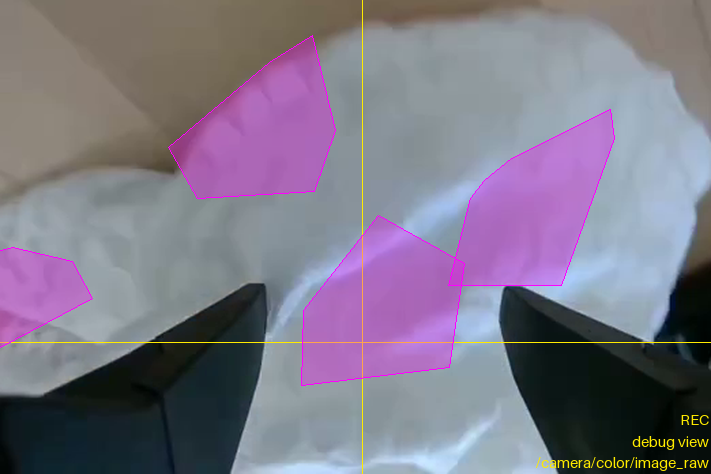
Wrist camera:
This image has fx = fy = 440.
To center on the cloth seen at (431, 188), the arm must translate right.
